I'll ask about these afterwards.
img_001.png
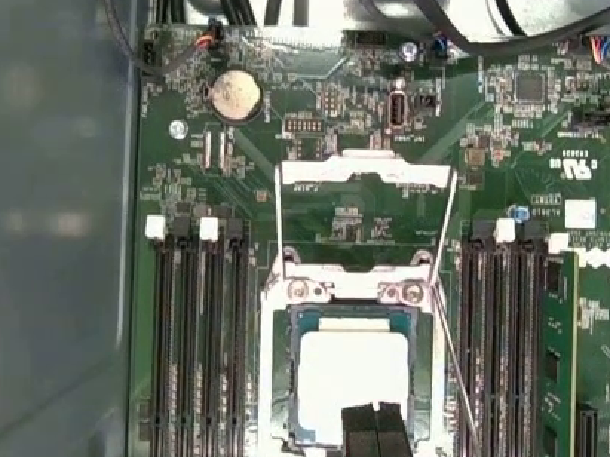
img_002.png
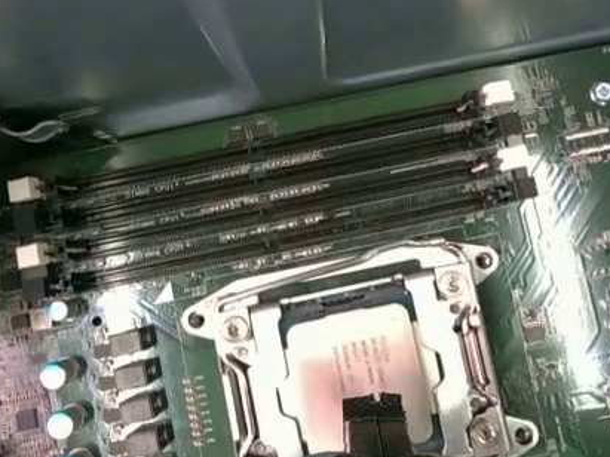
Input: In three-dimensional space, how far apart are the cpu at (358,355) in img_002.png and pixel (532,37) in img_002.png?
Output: around 4.4in
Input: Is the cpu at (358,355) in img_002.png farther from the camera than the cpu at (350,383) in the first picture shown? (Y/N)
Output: N
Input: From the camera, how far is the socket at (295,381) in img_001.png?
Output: around 9.4in
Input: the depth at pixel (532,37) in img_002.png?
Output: around 7.0in
